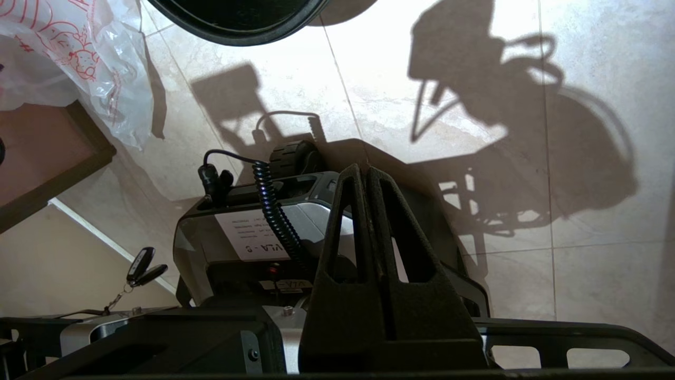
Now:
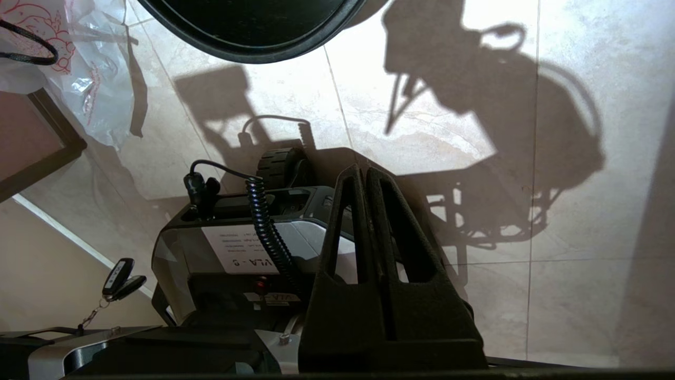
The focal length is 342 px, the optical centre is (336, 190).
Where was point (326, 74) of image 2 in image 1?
[331, 66]
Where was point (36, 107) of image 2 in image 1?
[72, 119]
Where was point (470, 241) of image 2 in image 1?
[487, 229]
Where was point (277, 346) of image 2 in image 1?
[280, 317]
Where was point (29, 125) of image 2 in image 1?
[65, 133]
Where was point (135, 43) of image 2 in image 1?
[154, 50]
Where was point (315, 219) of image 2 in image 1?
[320, 201]
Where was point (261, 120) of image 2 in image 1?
[273, 116]
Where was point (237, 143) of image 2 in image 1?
[252, 141]
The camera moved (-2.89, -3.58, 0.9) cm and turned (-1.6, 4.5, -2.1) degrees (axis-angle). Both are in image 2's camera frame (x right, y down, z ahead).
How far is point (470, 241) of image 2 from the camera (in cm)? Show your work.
In image 1: (487, 229)
Lens distortion: small
With the camera's turn undone = (487, 229) rotated by (1.6, -4.5, 2.1) degrees = (454, 223)
Shift in y = 223 − 241 = -18 px
Pixels from centre = 223 − 190 = 33 px
Depth = (focal length × move down − pixels from centre × move ahead) ÷ shift = (342 × (-3.58) − 33 × 0.9) ÷ (-18) = (-1224.36 − 29.7) ÷ (-18) = -1254.06 ÷ (-18) = 69.7 cm
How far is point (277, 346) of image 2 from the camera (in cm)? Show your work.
In image 1: (280, 317)
Lens distortion: small
With the camera's turn undone = (280, 317) rotated by (1.6, -4.5, 2.1) degrees = (248, 306)
Shift in y = 306 − 346 = -40 px
Pixels from centre = 306 − 190 = 116 px
Depth = (focal length × move down − pixels from centre × move ahead) ÷ shift = (342 × (-3.58) − 116 × 0.9) ÷ (-40) = (-1224.36 − 104.4) ÷ (-40) = -1328.76 ÷ (-40) = 33.2 cm
